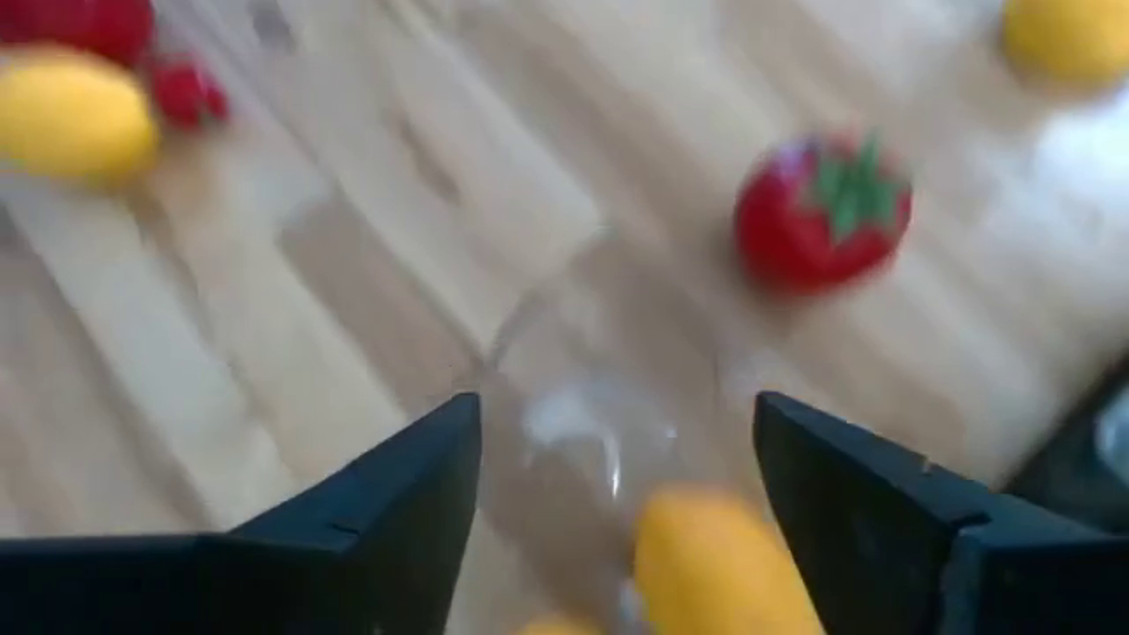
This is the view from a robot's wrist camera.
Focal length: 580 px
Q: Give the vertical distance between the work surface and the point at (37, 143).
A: 40 mm
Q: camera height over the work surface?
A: 258 mm
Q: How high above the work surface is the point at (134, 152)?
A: 25 mm
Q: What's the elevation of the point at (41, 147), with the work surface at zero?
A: 38 mm
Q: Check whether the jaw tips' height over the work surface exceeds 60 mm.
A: Yes
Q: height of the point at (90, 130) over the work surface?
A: 38 mm
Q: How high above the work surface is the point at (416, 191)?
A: 0 mm
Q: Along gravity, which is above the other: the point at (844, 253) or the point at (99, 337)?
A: The point at (844, 253)
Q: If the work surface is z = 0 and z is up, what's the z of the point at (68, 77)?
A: 46 mm
